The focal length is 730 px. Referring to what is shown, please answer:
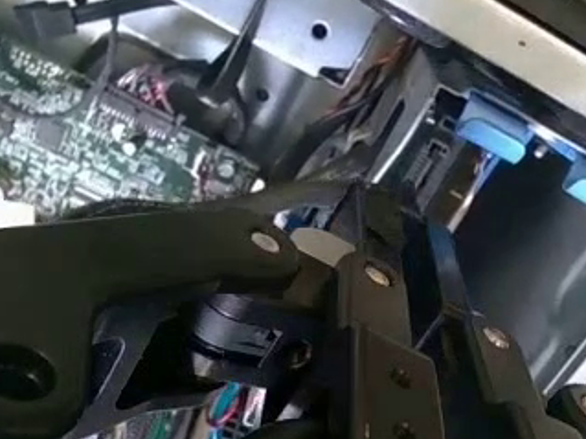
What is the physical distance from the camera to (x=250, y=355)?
107mm

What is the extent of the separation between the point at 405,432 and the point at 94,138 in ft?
0.867

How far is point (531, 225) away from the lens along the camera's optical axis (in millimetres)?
248

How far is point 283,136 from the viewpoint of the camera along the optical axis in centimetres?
32.6

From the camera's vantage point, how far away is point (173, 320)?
0.103m

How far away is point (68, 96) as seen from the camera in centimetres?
31.4

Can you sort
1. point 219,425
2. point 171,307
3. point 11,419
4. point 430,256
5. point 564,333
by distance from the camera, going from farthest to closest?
point 219,425, point 564,333, point 430,256, point 171,307, point 11,419

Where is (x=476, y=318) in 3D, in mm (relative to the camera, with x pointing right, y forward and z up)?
(33, 128, -18)

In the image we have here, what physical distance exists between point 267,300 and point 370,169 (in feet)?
0.321

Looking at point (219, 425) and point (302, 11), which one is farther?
point (219, 425)

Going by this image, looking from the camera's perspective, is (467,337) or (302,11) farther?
(302,11)

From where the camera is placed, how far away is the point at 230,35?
0.309 m

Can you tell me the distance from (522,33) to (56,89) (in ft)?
0.726

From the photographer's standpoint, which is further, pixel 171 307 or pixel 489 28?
pixel 489 28

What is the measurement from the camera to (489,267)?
10.25 inches

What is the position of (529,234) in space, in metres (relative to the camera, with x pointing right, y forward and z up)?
(0.083, 0.246, -0.005)

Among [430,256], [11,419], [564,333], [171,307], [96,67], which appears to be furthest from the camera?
[96,67]

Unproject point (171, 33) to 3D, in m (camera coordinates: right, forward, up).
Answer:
(-0.049, 0.311, 0.076)

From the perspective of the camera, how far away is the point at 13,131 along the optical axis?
0.322 m

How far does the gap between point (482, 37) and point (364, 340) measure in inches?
3.14

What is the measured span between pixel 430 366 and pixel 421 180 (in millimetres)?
94

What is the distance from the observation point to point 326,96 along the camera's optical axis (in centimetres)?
31.9

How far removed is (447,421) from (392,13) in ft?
0.339
